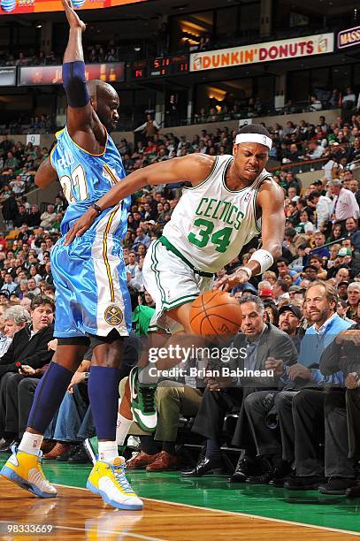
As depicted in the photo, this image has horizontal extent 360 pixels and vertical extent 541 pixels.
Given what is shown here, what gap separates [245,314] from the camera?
251 inches

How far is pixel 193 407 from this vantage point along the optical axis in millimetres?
6984

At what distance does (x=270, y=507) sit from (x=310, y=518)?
432mm

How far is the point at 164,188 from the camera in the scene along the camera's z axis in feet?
73.1

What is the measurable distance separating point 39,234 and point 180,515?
18.3m

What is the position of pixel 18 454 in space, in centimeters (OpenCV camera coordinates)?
(-87, 99, 465)

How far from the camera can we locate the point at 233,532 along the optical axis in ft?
11.9

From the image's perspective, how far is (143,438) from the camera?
23.6 feet

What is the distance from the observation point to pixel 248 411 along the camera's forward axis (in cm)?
607

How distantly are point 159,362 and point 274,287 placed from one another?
4.43m

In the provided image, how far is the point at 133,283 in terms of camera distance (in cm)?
1344

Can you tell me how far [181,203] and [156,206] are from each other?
50.0 ft

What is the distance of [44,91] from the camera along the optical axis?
35000 mm

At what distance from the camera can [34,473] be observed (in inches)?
182

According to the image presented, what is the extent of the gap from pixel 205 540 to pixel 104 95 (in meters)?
2.74

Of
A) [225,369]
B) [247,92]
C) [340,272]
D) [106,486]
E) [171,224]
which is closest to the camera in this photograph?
[106,486]

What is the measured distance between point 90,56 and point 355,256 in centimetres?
2353

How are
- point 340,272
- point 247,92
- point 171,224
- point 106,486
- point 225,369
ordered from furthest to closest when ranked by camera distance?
point 247,92 > point 340,272 > point 225,369 > point 171,224 > point 106,486

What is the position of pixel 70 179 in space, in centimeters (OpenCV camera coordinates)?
(-62, -51, 491)

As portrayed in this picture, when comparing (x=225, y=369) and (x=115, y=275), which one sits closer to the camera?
(x=115, y=275)

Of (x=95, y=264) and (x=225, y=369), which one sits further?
(x=225, y=369)

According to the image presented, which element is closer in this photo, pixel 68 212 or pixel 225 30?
pixel 68 212

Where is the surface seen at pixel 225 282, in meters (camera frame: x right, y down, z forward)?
(0.22, 0.06, 4.23)
